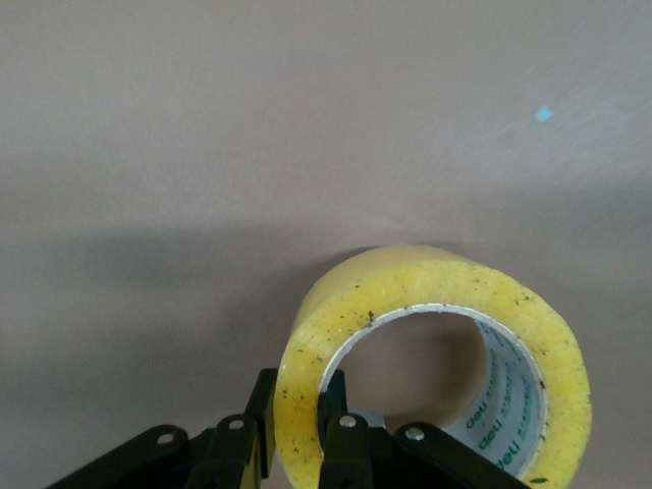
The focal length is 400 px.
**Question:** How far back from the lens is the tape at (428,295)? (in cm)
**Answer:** 12.8 centimeters

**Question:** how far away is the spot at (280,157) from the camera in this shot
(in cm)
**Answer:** 20.2 centimeters

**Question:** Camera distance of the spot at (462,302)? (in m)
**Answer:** 0.129 meters

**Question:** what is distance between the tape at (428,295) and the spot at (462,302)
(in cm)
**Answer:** 1.2 centimeters

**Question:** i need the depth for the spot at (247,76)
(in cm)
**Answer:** 19.5 centimeters

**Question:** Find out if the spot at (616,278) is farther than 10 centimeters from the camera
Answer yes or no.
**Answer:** Yes

